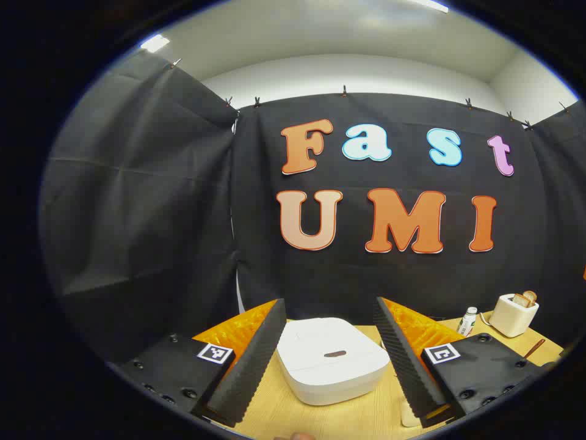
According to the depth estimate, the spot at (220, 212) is 98 cm from the camera.
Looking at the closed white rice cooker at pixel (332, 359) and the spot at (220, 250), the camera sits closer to the closed white rice cooker at pixel (332, 359).
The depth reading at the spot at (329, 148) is 90 cm.
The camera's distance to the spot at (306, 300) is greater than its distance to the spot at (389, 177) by 13 cm.
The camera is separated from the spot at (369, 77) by 86 cm.
